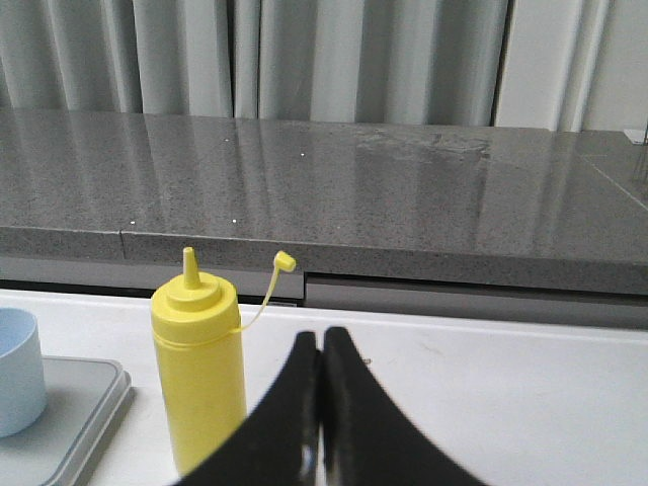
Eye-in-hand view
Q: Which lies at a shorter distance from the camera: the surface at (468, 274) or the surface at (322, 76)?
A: the surface at (468, 274)
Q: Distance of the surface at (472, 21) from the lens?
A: about 41.8 inches
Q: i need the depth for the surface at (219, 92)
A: about 45.0 inches
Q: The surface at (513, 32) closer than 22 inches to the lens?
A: no
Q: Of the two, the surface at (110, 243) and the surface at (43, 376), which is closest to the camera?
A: the surface at (43, 376)
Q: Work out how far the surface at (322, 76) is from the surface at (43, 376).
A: about 35.4 inches
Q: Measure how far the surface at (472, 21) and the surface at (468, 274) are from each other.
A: about 27.8 inches
